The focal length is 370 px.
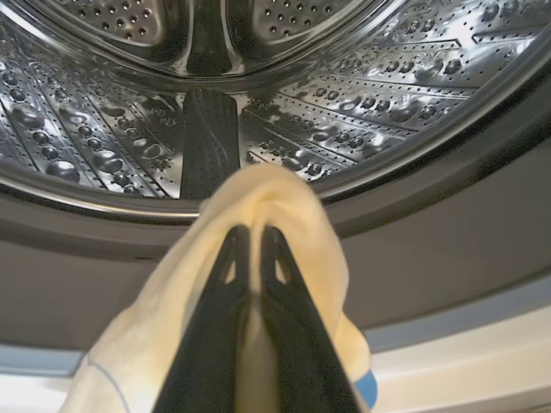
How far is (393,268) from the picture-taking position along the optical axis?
155 mm

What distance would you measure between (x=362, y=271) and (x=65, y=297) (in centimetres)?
12.9

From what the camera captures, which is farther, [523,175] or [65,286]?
[65,286]

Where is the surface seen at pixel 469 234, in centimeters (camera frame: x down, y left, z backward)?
(1.0, -7.2, -14.1)

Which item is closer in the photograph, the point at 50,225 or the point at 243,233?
the point at 243,233

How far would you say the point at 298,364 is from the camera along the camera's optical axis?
0.065 meters

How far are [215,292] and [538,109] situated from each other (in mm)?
125

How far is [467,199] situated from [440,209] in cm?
1.1

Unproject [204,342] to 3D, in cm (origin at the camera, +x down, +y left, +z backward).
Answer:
(2.4, 1.2, -6.6)

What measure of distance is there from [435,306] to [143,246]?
0.450ft

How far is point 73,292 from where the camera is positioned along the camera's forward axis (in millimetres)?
160

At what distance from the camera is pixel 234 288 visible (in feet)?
0.264

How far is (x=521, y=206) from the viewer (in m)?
0.130

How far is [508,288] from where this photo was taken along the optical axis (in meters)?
0.131

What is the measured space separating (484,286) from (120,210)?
0.563ft

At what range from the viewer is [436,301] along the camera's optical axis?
0.143 metres

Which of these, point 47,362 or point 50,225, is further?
point 50,225

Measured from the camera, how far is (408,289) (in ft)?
0.489

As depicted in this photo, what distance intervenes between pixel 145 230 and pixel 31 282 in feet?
0.192

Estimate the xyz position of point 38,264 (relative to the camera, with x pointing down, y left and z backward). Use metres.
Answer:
(0.026, 0.105, -0.159)

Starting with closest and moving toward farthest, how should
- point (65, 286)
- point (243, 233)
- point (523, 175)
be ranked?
point (243, 233), point (523, 175), point (65, 286)

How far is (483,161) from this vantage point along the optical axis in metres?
0.142

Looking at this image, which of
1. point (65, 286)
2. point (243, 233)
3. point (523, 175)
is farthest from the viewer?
point (65, 286)
